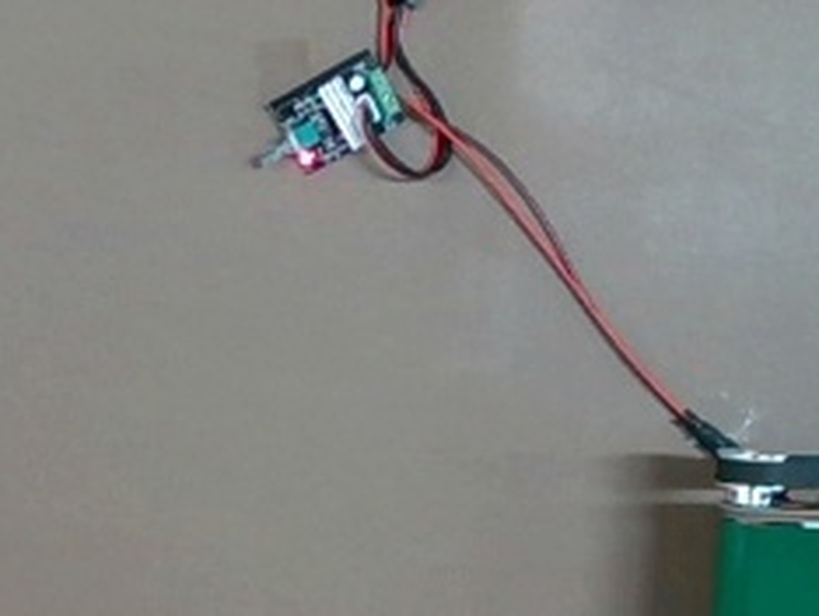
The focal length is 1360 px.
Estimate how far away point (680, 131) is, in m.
0.598
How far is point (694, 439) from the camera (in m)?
0.612
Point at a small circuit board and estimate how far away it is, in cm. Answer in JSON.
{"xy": [344, 106], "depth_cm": 57.9}
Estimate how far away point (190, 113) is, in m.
0.588
